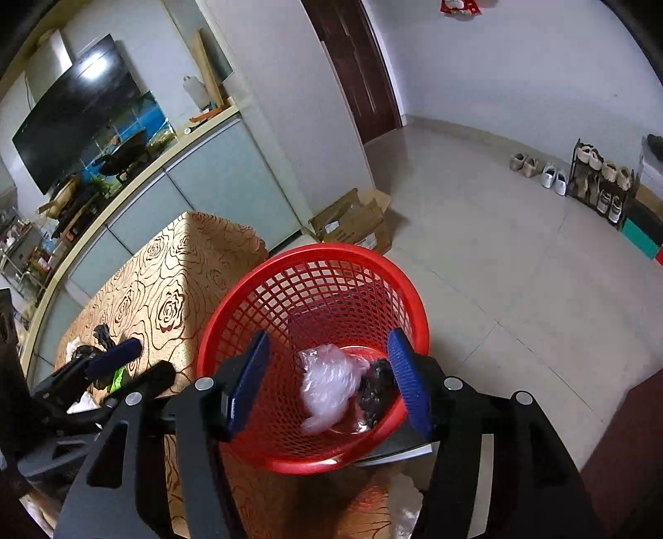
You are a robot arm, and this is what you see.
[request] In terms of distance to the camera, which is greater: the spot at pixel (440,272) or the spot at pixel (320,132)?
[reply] The spot at pixel (440,272) is deeper.
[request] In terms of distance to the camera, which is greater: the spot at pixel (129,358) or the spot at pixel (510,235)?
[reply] The spot at pixel (510,235) is deeper.
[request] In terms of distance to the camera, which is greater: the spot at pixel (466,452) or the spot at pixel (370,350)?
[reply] The spot at pixel (370,350) is deeper.
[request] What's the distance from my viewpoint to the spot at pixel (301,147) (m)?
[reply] Approximately 0.825 m.
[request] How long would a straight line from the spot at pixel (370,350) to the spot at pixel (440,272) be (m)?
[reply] Around 0.724 m.
